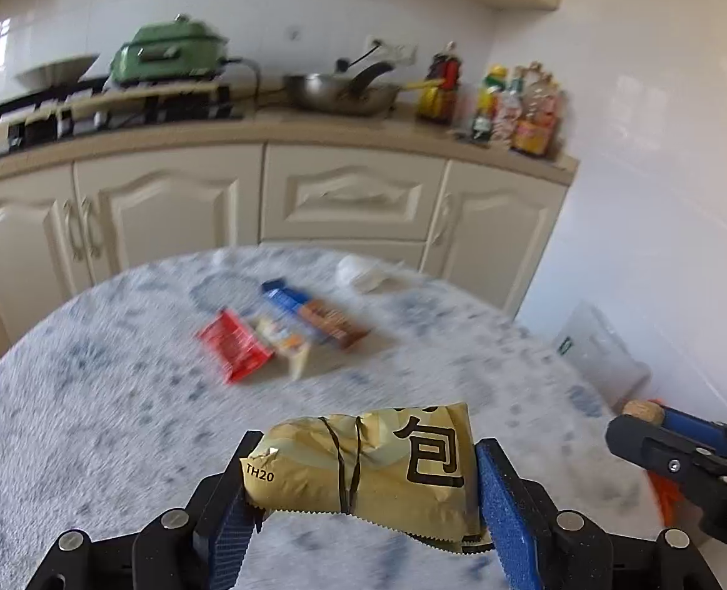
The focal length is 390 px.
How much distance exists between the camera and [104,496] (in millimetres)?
166

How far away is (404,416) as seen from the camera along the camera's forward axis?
106 millimetres

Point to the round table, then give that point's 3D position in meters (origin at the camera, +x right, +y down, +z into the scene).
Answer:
[88, 438], at (-0.182, 0.087, 0.194)

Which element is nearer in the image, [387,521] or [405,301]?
[387,521]

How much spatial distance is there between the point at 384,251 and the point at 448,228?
0.17 m

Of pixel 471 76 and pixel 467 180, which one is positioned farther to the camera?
pixel 471 76

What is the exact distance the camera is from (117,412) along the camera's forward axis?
8.59 inches

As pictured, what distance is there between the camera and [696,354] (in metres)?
0.61

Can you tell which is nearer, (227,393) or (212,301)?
(227,393)

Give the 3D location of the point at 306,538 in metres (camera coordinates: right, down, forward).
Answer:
(-0.031, 0.128, 0.175)

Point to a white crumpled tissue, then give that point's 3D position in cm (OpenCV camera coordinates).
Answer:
(366, 276), at (0.2, -1.8, 37.1)

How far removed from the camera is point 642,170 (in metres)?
0.73

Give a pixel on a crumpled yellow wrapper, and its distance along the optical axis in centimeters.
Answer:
(369, 469), 8.9 centimeters

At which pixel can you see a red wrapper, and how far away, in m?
(235,344), 0.280 m

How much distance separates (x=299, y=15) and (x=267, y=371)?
1214 mm

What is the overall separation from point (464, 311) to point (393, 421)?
30.0 cm

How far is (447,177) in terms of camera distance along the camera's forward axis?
2.824 ft

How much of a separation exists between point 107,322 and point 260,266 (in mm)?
167

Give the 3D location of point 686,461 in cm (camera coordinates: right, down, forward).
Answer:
(12.2, 5.8, 9.8)

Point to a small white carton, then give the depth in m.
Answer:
(284, 340), 0.297 m

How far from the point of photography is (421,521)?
0.09 metres

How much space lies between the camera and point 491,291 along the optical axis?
112.0cm
